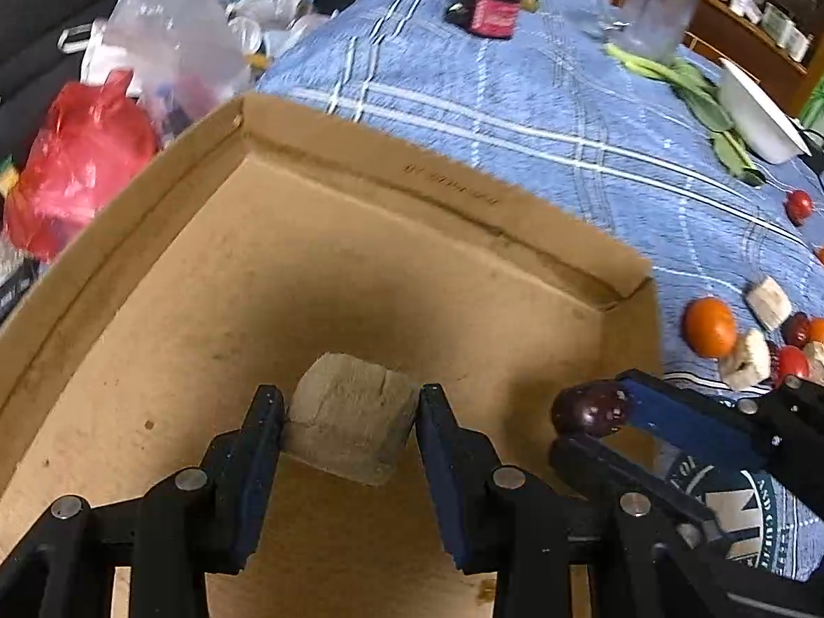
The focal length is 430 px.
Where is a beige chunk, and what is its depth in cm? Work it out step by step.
Pixel: (349, 423)
Endpoints: (292, 397), (407, 437)
Size in the image = sqrt((407 - 292)**2 + (437 - 397)**2) = 122 px
Real size ~ 3.2 cm
Depth = focal length * real size / size in the image = 430 * 3.2 / 122 = 11.3 cm
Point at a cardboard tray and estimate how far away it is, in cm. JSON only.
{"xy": [287, 233], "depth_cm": 18.3}
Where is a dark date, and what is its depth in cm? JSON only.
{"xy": [594, 410], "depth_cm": 10.2}
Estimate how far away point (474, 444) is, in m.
0.089
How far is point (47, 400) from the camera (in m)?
0.123
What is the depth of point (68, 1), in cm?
57.6
